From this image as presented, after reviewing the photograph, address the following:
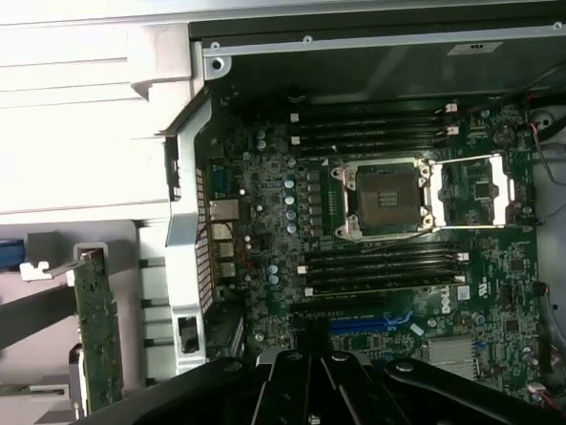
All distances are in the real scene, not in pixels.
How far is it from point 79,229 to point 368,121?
29.7 cm

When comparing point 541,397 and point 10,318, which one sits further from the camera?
point 541,397

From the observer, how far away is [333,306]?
0.351 m

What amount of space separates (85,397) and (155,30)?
0.895 feet

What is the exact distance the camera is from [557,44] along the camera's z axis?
23.0 cm

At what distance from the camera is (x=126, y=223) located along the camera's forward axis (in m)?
0.367

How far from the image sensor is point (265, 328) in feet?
1.162

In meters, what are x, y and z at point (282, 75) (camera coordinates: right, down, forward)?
(-0.001, -0.094, 0.259)

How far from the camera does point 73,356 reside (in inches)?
11.63

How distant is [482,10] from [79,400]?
1.255 feet

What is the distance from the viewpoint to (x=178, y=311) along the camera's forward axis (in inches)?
8.01

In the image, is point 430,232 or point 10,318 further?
point 430,232

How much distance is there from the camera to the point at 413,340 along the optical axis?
35.4 centimetres

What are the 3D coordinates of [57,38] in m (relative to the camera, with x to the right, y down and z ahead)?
(-0.221, -0.170, 0.370)

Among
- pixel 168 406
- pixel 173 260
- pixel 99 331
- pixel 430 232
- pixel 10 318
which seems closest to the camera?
pixel 168 406

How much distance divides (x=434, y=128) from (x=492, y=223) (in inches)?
3.96

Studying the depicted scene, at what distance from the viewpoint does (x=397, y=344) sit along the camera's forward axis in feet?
1.163

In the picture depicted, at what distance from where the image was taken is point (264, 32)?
202mm

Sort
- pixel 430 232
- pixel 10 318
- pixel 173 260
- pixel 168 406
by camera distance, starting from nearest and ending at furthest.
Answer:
pixel 168 406 < pixel 173 260 < pixel 10 318 < pixel 430 232

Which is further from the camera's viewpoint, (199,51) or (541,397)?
(541,397)

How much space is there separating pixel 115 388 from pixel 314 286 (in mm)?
198

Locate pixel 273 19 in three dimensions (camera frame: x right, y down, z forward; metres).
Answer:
(-0.005, -0.103, 0.202)

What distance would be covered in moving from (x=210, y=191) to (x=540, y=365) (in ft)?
1.171
